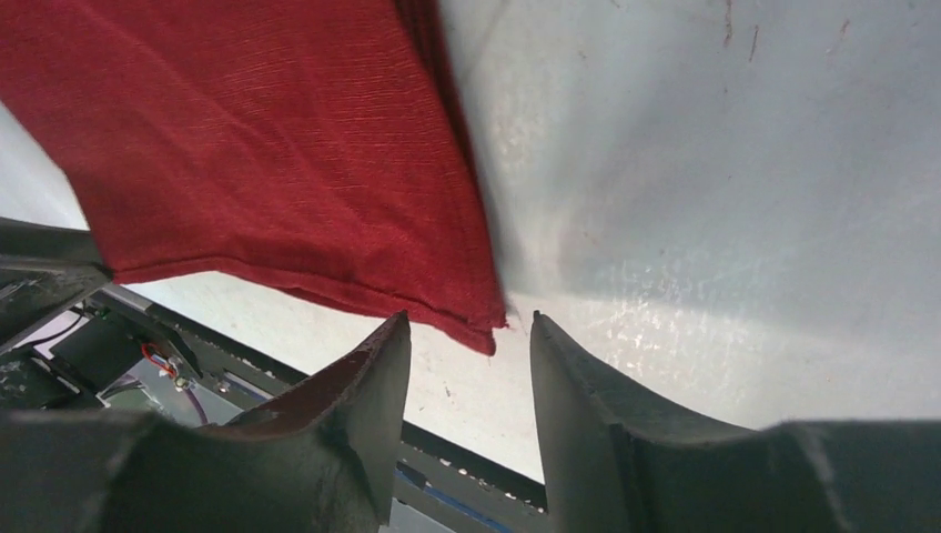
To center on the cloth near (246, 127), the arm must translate left.
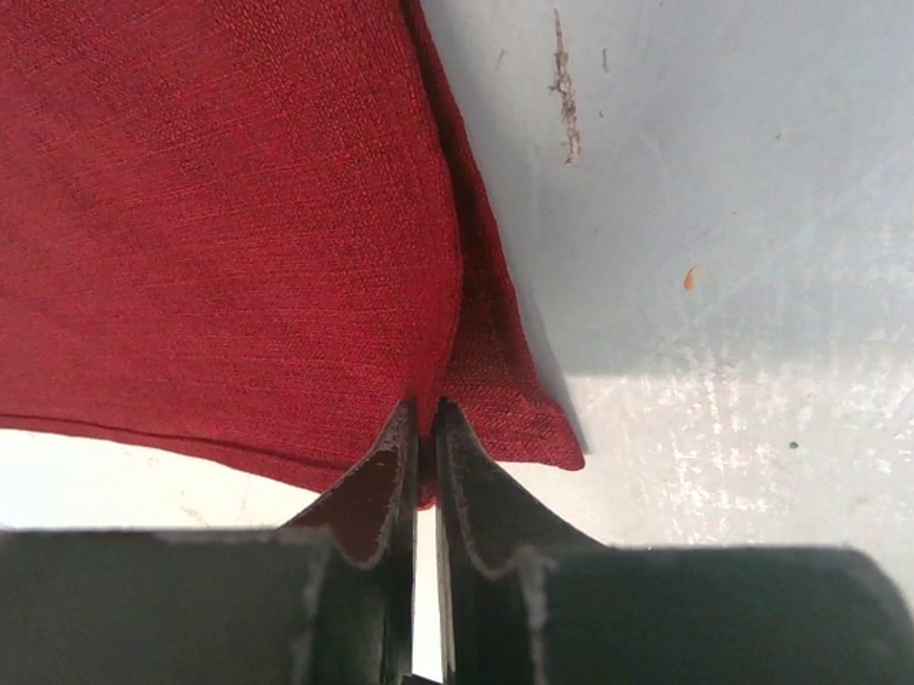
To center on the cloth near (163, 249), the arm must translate left.
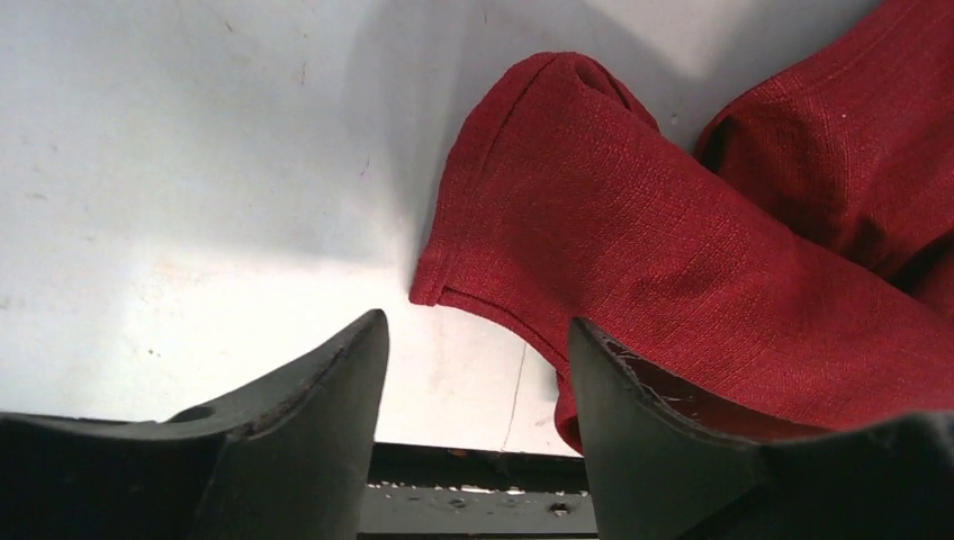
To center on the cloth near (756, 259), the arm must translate right.
